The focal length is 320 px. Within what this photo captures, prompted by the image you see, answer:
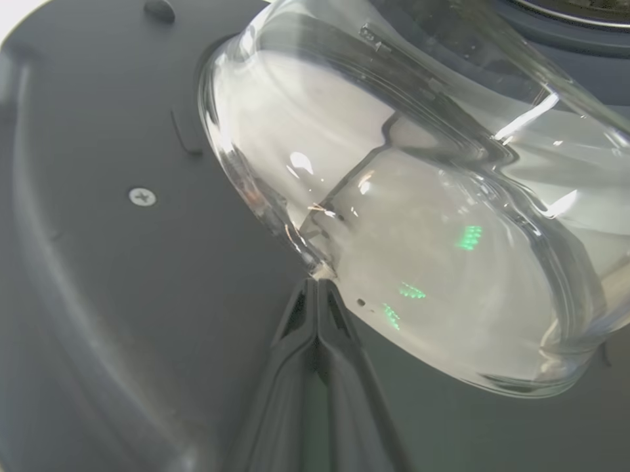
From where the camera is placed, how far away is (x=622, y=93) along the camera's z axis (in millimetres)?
251

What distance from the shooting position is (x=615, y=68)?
10.17 inches

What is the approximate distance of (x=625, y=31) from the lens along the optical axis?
262 mm

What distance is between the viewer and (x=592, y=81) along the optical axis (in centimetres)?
26.7
